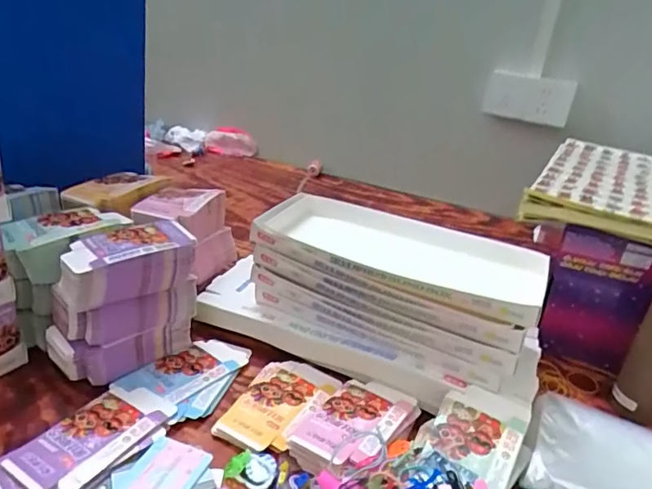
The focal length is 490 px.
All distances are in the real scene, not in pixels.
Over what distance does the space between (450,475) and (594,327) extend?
14.45 inches

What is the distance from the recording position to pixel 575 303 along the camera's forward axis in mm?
679

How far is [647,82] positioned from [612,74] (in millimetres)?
118

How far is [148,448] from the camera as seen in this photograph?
49.9 centimetres

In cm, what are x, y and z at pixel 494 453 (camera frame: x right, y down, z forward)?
(17.3, 21.4, 50.1)

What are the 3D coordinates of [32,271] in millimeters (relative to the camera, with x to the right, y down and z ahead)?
(-338, 32, 563)

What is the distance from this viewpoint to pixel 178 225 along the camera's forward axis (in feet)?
2.128

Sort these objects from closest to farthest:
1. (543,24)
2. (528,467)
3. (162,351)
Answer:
(528,467)
(162,351)
(543,24)

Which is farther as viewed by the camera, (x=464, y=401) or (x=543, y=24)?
(x=543, y=24)

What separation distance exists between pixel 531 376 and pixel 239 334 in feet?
1.233

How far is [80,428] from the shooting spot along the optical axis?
50.7 centimetres

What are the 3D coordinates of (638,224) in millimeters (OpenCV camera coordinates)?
(373, -24, 584)

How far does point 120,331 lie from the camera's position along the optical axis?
0.568m

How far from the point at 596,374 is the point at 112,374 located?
25.34 inches

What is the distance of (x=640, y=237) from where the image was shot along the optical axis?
0.582 m

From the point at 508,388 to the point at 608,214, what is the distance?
25.1 centimetres

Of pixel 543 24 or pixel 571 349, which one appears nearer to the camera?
pixel 571 349

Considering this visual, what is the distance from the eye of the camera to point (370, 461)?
47.7cm

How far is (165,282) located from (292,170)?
812mm

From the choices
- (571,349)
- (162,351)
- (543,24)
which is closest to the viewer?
(162,351)

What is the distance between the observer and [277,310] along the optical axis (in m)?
0.665

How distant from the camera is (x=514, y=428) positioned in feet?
1.702

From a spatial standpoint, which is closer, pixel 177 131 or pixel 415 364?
pixel 415 364
